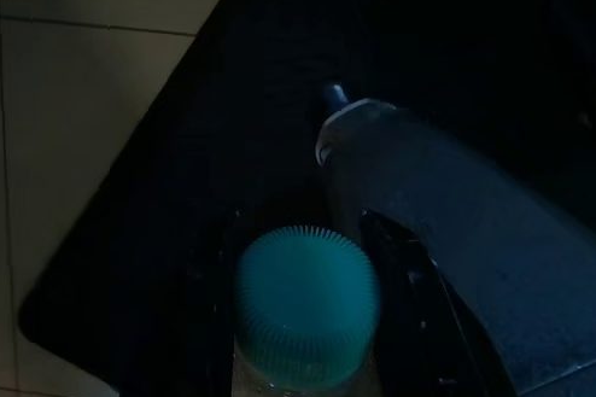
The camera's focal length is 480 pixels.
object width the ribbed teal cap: 2.5 cm
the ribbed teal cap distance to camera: 8.7 cm
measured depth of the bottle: 8.5 cm
